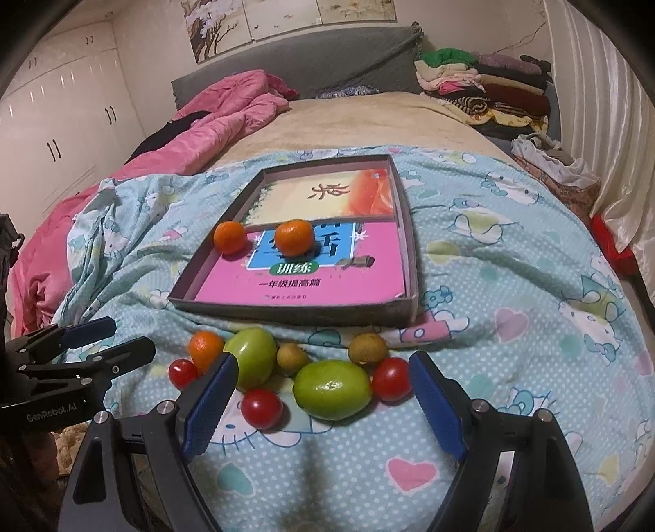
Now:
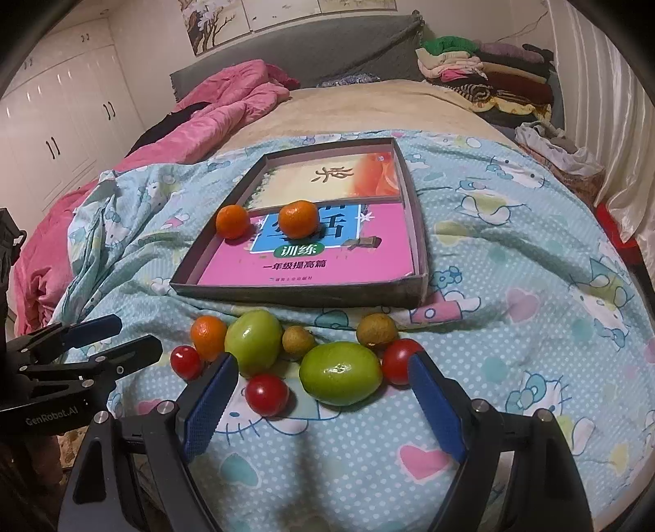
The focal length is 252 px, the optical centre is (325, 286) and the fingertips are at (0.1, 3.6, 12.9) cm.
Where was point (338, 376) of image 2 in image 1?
[329, 393]
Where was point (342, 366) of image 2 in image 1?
[333, 383]
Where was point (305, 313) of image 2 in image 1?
[299, 331]
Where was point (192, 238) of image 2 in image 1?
[190, 252]
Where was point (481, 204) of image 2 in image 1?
[473, 222]
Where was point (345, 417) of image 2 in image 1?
[337, 431]
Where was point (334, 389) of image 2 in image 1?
[326, 404]
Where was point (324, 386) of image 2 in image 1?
[317, 401]
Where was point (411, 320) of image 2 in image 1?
[401, 339]
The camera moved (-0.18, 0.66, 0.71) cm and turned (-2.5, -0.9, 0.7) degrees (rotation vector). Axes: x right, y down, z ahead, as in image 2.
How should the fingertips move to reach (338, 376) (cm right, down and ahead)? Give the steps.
Same point in image 1: (329, 393)
Lens distortion: small
With the camera's turn undone = (329, 393) rotated by (2.5, 0.9, -0.7) degrees = (334, 380)
Disparity in x = 334 − 338 = -4 px, too small to triangulate
Estimated depth ≈ 14.3 cm
Right of the camera ≈ 0.8 cm
Down from the camera ≈ 5.3 cm
From the fingertips = (right, down, depth) − fingertips = (0.8, 5.3, 14.3) − (0.1, 3.6, 12.9) = (0.7, 1.7, 1.4) cm
Is that point where the fingertips would close? no
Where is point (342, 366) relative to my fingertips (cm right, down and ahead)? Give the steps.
Same point in image 1: (333, 383)
Lens distortion: small
With the camera's turn undone = (333, 383) rotated by (2.5, 0.9, -0.7) degrees = (338, 371)
Disparity in y = 371 − 366 = 5 px, too small to triangulate
Estimated depth ≈ 14.6 cm
Right of the camera ≈ 1.0 cm
Down from the camera ≈ 4.8 cm
From the fingertips = (right, down, depth) − fingertips = (1.0, 4.8, 14.6) − (0.1, 3.6, 12.9) = (0.9, 1.2, 1.7) cm
Is that point where the fingertips would close? maybe
